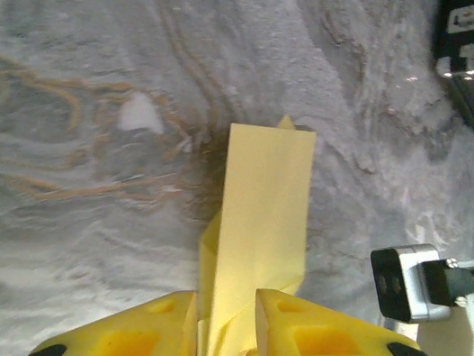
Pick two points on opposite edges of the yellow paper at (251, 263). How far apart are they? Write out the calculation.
Real size ≈ 12.8 cm
Endpoints: (244, 349), (263, 127)
Apparent size = √((263 - 244)² + (349 - 127)²) = 223 px
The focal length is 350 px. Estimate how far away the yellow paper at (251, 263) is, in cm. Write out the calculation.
Depth = focal length × real size / apparent size = 350 × 12.8 / 223 = 20.1 cm
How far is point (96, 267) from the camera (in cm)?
14.8
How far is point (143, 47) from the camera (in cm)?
15.4
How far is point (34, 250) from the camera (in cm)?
13.1
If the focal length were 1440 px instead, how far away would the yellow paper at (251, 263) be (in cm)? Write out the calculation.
Depth = focal length × real size / apparent size = 1440 × 12.8 / 223 = 82.7 cm
